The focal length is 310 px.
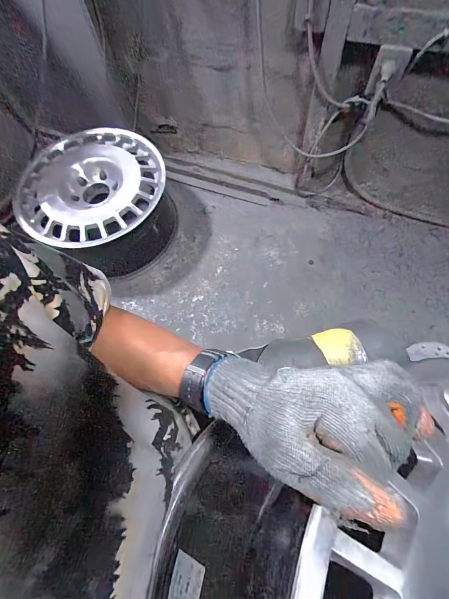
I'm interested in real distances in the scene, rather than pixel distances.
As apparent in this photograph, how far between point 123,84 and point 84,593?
1.31 meters

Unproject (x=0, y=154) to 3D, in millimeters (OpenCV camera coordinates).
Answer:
(-694, -449, 975)

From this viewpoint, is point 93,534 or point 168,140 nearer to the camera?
point 93,534

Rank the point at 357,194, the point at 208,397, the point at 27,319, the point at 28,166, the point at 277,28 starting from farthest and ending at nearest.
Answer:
the point at 357,194, the point at 28,166, the point at 277,28, the point at 208,397, the point at 27,319

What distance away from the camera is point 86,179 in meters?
1.04

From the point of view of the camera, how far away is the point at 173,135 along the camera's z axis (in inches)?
49.45

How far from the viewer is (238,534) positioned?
320 mm

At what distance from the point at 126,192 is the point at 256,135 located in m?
0.54

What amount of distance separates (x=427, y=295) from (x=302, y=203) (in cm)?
55.4

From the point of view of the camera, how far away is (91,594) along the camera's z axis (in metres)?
0.22

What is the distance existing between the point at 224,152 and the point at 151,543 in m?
1.29

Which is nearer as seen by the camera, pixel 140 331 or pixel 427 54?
pixel 140 331

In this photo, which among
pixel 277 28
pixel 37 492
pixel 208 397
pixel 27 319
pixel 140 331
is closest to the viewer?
pixel 37 492

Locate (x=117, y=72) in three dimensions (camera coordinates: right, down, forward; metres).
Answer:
(-0.358, -0.758, 1.051)

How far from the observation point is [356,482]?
0.577 feet

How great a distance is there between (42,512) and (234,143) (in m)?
1.28

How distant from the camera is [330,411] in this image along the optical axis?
7.97 inches

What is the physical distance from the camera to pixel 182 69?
98.2 centimetres

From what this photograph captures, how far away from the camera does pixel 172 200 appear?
3.972ft

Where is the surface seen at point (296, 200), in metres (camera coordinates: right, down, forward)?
(0.275, -0.379, 1.207)

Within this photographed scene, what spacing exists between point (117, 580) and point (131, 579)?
1.02 inches

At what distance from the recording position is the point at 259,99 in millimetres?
1027

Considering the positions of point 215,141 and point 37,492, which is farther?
point 215,141
